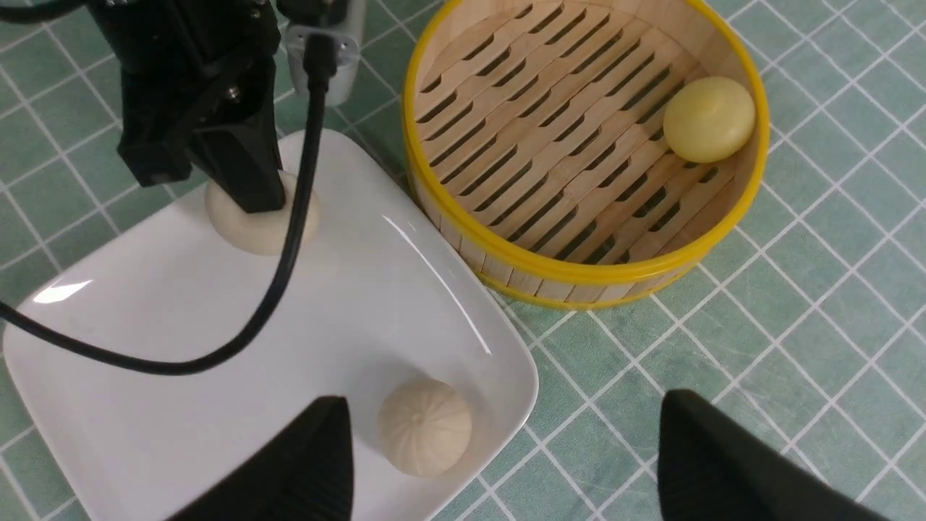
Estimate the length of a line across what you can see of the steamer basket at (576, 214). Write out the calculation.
Real size ~ 21.2 cm
Edges: (408, 154), (765, 154)
Size in pixels = 765 - 408 = 357 px
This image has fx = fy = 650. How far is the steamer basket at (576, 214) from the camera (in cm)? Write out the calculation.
Distance from the camera = focal length * real size / size in pixels = 650 * 21.2 / 357 = 38.6 cm
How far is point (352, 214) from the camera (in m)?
0.426
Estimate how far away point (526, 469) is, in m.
0.388
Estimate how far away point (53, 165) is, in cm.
43.7
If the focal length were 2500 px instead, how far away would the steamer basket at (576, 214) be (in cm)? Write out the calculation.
Distance from the camera = focal length * real size / size in pixels = 2500 * 21.2 / 357 = 148.5 cm
